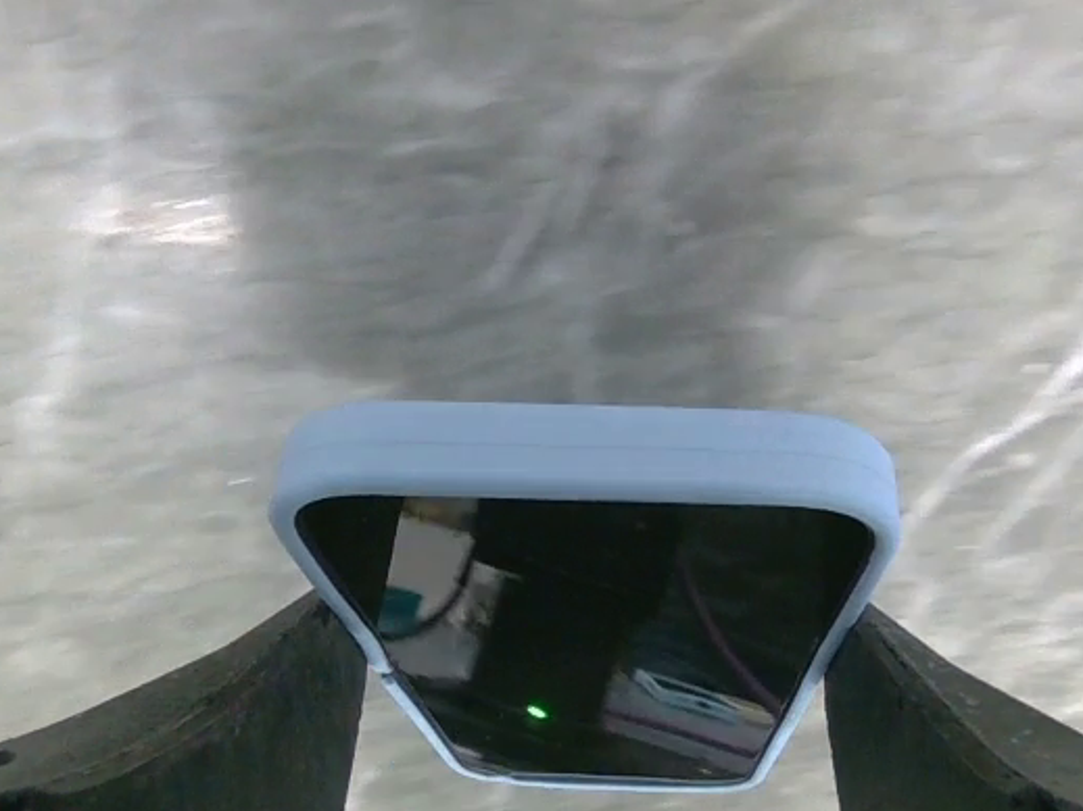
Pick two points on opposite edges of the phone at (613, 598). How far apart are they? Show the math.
Actual span ≈ 7.3 cm
Opposite edges: (315, 590), (868, 606)
Apparent span = √((868 - 315)² + (606 - 590)²) = 553 px
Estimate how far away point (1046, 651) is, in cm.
29.8
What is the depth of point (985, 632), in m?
0.28
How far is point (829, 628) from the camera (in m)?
0.12
